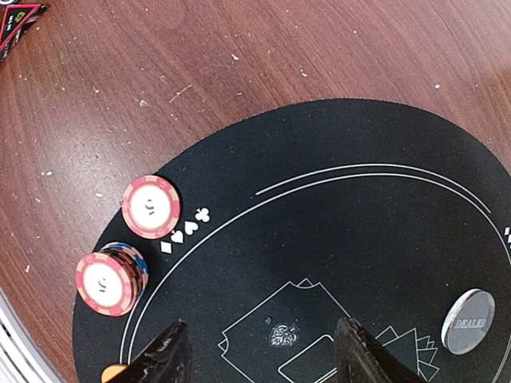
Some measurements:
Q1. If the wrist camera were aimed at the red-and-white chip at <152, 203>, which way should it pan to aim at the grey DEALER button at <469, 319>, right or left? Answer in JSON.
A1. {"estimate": "right"}

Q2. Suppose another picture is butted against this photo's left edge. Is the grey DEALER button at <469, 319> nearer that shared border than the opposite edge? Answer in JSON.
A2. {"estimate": "no"}

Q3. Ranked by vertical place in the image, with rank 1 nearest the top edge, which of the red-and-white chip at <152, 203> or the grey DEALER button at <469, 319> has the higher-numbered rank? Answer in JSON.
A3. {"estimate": "the grey DEALER button"}

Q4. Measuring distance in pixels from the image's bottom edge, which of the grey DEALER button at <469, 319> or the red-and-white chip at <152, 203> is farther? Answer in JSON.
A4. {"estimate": "the red-and-white chip"}

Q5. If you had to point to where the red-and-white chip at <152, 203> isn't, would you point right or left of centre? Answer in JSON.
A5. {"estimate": "right"}

